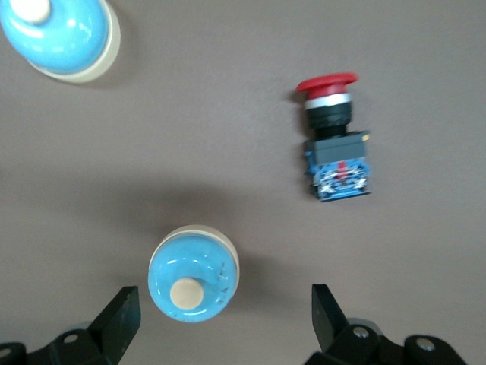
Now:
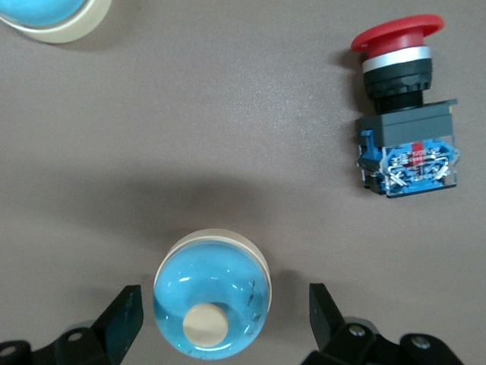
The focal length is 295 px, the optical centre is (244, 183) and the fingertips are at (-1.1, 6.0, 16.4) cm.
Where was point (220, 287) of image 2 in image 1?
[198, 267]
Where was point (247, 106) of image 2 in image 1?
[221, 131]
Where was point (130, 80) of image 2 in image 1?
[132, 111]
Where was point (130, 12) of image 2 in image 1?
[132, 61]
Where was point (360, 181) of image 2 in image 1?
[306, 188]
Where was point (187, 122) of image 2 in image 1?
[175, 143]
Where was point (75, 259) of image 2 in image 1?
[87, 248]
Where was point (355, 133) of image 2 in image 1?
[302, 152]
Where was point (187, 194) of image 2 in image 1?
[175, 197]
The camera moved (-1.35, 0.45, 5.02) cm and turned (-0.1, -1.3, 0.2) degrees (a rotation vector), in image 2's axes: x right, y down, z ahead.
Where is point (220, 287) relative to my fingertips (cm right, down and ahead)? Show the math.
In image 1: (198, 267)
Lens distortion: small
Corrected for the turn = (198, 267) rotated by (0.1, 1.3, -0.2) degrees = (205, 266)
Disparity in y = 266 − 287 = -21 px
Pixels from centre = 266 − 183 = 83 px
Depth = (focal length × move down − pixels from centre × move ahead) / disparity = (295 × 0.45 − 83 × 5.02) / (-21) = (132.75 − 416.66) / (-21) = -283.91 / (-21) = 13.5 cm
Right of the camera = (x − centre x) × depth / focal length = (220 − 244) × 13.5 / 295 = -1.1 cm
Down from the camera = (y − centre y) × depth / focal length = (287 − 183) × 13.5 / 295 = 4.8 cm
Offset = (right, down, depth) − fingertips = (-1.1, 4.8, 13.5) − (-1.1, 6.0, 16.4) = (0.0, -1.2, -2.9) cm
Between the fingers? maybe
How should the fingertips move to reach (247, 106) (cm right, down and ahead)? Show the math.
In image 1: (221, 131)
Lens distortion: small
Corrected for the turn = (221, 131) rotated by (0.1, 1.3, -0.2) degrees = (228, 131)
Disparity in y = 131 − 106 = 25 px
Pixels from centre = 131 − 183 = -52 px
Depth = (focal length × move down − pixels from centre × move ahead) / disparity = (295 × 0.45 − (-52) × 5.02) / 25 = (132.75 − (-261.04)) / 25 = 393.79 / 25 = 15.8 cm
Right of the camera = (x − centre x) × depth / focal length = (247 − 244) × 15.8 / 295 = 0.2 cm
Down from the camera = (y − centre y) × depth / focal length = (106 − 183) × 15.8 / 295 = -4.1 cm
Offset = (right, down, depth) − fingertips = (0.2, -4.1, 15.8) − (-1.1, 6.0, 16.4) = (1.3, -10.1, -0.6) cm
Between the fingers? no
